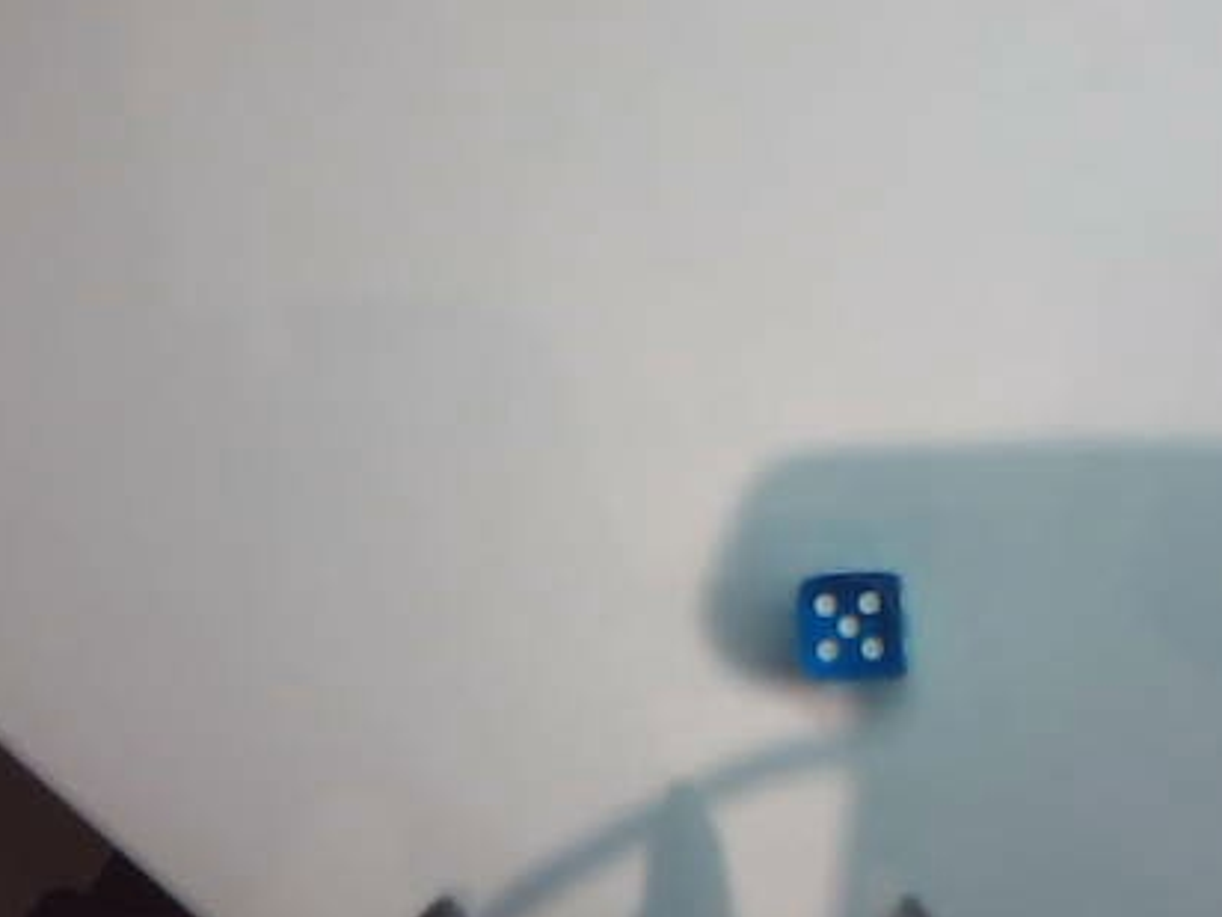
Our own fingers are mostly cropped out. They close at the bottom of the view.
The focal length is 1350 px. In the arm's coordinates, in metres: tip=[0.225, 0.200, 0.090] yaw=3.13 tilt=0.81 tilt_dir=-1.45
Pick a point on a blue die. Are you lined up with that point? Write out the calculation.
Blue die: pixel (852, 636)
Going straight down, the gripper lands at: (800, 829)
Offset right in the picture ≈ 0.007 m
Offset up in the picture ≈ 0.021 m
Picture right, in the arm's axes = (cos(yaw), sin(yaw)) = (cos(3.13), sin(3.13)) = (-1.000, 0.012)
Picture up, in the arm's axes = (-sin(yaw), cos(yaw)) = (-0.012, -1.000)
Move = offset right × picture right + offset up × picture up = 0.007 × (-1.000, 0.012) + 0.021 × (-0.012, -1.000) = (-0.007, -0.021) m
Target = tip + move = (0.225, 0.200) + (-0.007, -0.021) = (0.218, 0.179) m
Distance to move = √((-0.007)² + (-0.021)²) = 0.022 m
Lined up (within 0.02 m)? 0.022 ≥ 0.02, so no
